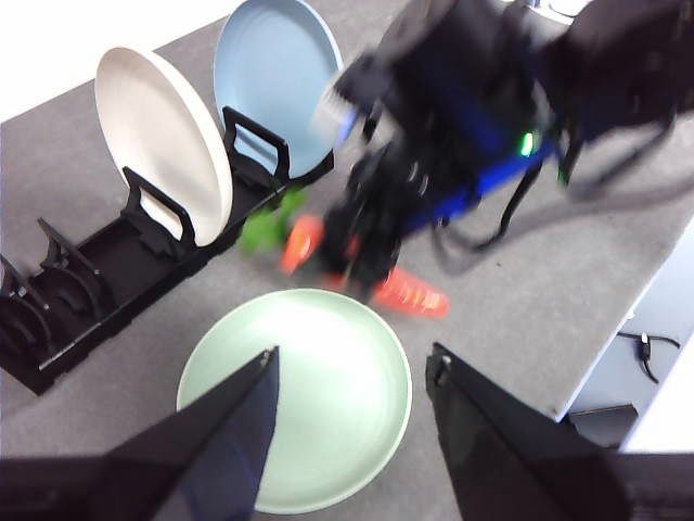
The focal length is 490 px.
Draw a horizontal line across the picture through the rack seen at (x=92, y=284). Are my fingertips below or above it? below
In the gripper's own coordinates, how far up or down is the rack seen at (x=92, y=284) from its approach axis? down by 12.3 centimeters
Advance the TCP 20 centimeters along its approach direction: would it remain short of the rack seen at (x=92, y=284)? yes
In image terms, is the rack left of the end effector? yes
